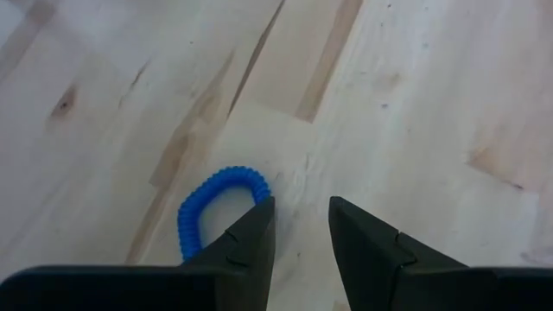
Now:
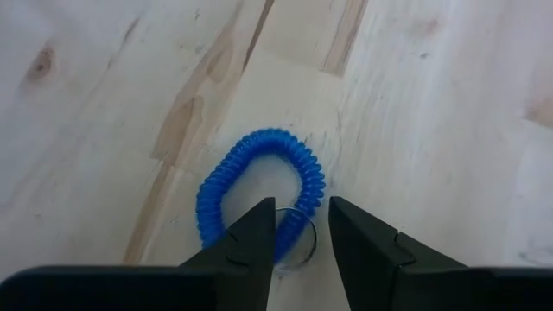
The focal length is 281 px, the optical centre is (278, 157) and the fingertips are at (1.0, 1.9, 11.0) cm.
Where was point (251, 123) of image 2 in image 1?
[232, 159]
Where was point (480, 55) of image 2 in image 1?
[434, 107]
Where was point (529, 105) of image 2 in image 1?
[471, 154]
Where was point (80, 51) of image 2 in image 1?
[97, 93]
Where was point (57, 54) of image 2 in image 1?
[78, 95]
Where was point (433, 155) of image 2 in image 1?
[382, 194]
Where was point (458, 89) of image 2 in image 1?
[411, 136]
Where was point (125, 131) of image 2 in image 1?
[130, 161]
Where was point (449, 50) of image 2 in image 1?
[407, 101]
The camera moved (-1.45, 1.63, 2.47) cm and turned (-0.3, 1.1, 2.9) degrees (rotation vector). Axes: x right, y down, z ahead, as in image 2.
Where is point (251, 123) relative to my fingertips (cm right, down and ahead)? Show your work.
Same point in image 1: (232, 159)
Lens distortion: small
Corrected for the turn = (232, 159) rotated by (0.3, -1.1, -2.9) degrees = (227, 160)
Disparity in y = 160 - 123 = 37 px
Pixels from centre = 160 - 157 = 3 px
Depth = (focal length × move down - pixels from centre × move ahead) / disparity = (281 × 1.63 - 3 × 2.47) / 37 = (458.03 - 7.41) / 37 = 450.62 / 37 = 12.2 cm
Right of the camera = (x - centre x) × depth / focal length = (251 - 278) × 12.2 / 281 = -1.2 cm
Down from the camera = (y - centre y) × depth / focal length = (123 - 157) × 12.2 / 281 = -1.5 cm
From the fingertips = (right, down, depth) - fingertips = (-1.2, -1.5, 12.2) - (1.0, 1.9, 11.0) = (-2.2, -3.4, 1.2) cm
Between the fingers? no
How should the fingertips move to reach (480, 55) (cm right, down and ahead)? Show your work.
Same point in image 1: (434, 107)
Lens distortion: small
Corrected for the turn = (434, 107) rotated by (0.3, -1.1, -2.9) degrees = (424, 98)
Disparity in x = 424 - 480 = -56 px
Pixels from centre = 424 - 278 = 146 px
Depth = (focal length × move right - pixels from centre × move ahead) / disparity = (281 × (-1.45) - 146 × 2.47) / (-56) = (-407.45 - 360.62) / (-56) = -768.07 / (-56) = 13.7 cm
Right of the camera ≈ 10.0 cm
Down from the camera ≈ -5.1 cm
From the fingertips = (right, down, depth) - fingertips = (10.0, -5.1, 13.7) - (1.0, 1.9, 11.0) = (9.0, -7.0, 2.7) cm
Between the fingers? no
